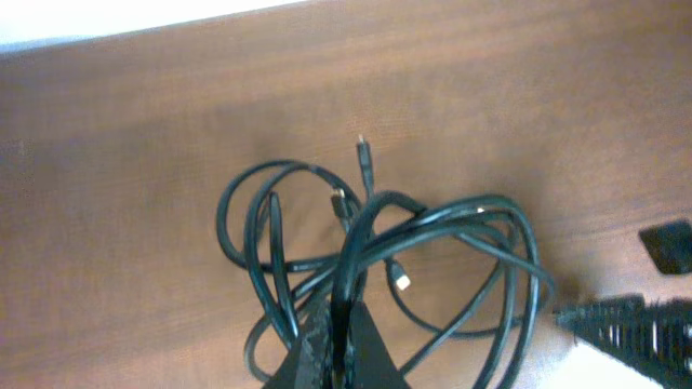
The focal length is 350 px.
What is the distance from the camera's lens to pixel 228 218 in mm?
410

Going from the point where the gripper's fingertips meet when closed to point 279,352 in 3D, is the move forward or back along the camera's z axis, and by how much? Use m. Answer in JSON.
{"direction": "forward", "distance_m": 0.276}

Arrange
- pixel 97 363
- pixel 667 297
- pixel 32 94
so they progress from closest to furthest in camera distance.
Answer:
pixel 97 363 < pixel 667 297 < pixel 32 94

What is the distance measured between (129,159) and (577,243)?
21.62 inches

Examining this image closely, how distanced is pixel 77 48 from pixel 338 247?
448 millimetres

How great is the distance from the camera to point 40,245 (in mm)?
399

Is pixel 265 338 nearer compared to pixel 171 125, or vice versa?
pixel 265 338

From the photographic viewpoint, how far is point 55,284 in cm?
38.7

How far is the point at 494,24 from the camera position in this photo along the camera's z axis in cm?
49.4

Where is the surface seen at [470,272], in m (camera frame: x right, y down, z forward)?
(0.140, 0.088, 0.398)

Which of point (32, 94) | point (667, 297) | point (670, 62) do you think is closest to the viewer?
point (667, 297)

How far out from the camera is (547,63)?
0.478m

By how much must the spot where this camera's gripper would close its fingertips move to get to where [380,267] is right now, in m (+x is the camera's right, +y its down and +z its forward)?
(0.038, 0.048, 0.304)

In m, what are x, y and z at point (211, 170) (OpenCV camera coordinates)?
(-0.165, -0.031, 0.427)

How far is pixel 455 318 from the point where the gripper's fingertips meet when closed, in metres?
0.322

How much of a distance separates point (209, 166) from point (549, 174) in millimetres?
420

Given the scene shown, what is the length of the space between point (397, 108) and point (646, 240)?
293 mm

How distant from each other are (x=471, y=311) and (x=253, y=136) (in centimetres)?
32.6

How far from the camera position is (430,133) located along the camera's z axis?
0.445m

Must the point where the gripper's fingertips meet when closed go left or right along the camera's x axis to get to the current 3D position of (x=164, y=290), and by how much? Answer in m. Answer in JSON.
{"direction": "left", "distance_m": 0.201}

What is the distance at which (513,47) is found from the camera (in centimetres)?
48.4

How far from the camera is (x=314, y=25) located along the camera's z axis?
48.8 centimetres

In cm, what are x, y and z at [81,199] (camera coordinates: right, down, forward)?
(-31.6, 0.5, 41.4)

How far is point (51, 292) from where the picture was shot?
0.384 metres

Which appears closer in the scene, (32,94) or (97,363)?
(97,363)

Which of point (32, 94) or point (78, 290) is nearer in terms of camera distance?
point (78, 290)

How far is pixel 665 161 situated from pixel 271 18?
55.1 centimetres
